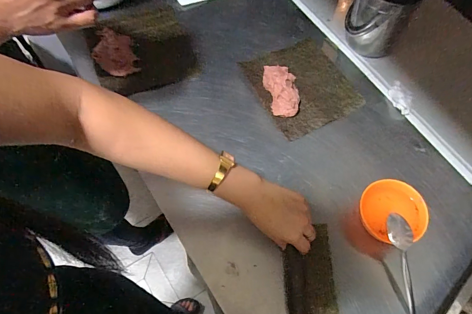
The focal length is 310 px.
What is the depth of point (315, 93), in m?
0.578
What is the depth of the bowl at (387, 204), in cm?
49.0
